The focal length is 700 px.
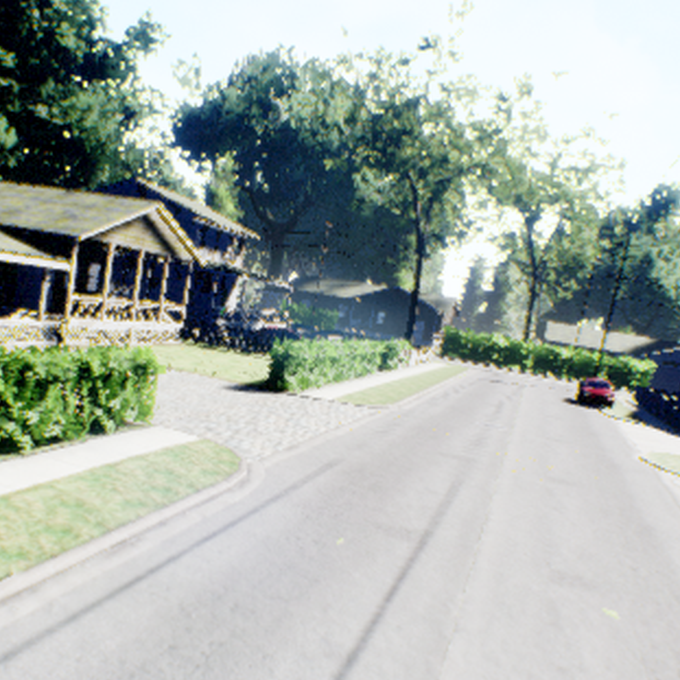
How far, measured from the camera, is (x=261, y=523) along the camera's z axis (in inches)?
423

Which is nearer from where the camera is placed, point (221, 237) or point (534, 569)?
point (534, 569)

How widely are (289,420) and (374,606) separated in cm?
1165

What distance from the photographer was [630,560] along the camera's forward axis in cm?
1248

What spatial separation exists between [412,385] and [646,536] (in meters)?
22.2

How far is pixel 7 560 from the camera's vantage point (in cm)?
743

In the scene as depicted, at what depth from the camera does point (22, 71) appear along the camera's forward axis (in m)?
59.7

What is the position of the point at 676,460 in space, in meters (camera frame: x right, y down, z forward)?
(12.03, 4.52, 26.12)

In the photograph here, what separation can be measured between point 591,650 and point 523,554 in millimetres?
3321

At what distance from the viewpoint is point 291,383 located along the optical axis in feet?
86.0

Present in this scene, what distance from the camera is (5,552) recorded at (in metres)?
7.65

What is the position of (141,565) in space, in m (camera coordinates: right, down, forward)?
(-2.51, 2.84, 8.30)

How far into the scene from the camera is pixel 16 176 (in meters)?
62.5

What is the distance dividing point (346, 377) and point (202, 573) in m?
25.0

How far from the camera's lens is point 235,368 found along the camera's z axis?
102ft

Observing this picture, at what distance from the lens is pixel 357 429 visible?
2082 cm

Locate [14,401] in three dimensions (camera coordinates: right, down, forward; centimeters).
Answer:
(-560, 108, 1147)

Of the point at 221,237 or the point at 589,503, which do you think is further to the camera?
the point at 221,237

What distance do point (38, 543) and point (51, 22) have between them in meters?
66.5

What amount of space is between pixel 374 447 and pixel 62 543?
11272 millimetres

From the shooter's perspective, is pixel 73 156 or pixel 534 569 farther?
pixel 73 156

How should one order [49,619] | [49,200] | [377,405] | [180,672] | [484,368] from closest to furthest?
[180,672] → [49,619] → [377,405] → [49,200] → [484,368]

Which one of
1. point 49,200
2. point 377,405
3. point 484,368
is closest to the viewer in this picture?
point 377,405
